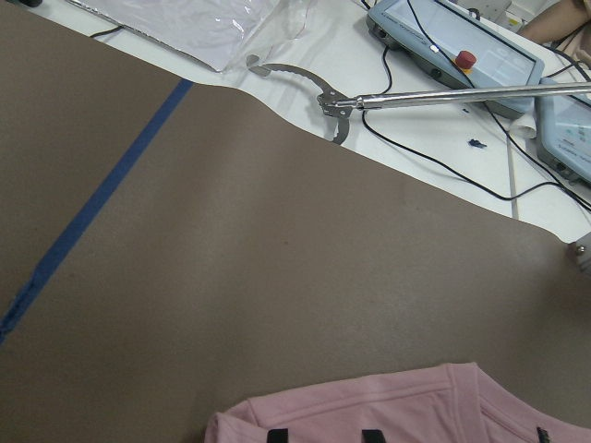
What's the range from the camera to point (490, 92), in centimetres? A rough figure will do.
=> 63 centimetres.
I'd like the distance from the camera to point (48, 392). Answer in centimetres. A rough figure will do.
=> 20 centimetres.
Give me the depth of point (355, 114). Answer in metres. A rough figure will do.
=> 0.58 metres.
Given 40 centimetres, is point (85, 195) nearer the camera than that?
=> Yes.
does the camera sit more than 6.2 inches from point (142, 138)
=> Yes.
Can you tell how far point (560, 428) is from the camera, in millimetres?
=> 280 millimetres.
